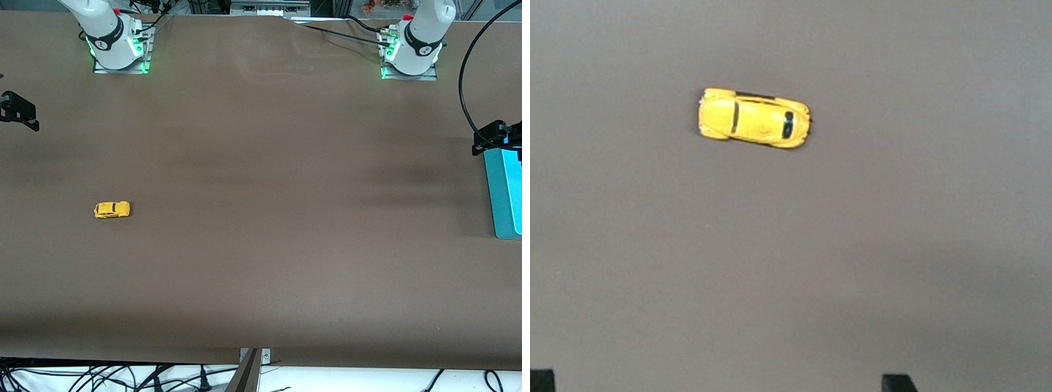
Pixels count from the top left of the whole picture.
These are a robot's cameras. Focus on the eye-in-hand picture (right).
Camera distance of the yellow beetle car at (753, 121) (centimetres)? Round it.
Its depth is about 52 centimetres.
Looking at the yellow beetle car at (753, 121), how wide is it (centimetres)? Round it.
Close to 5 centimetres.
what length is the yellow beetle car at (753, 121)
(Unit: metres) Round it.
I make the yellow beetle car at (753, 121) about 0.11 metres.
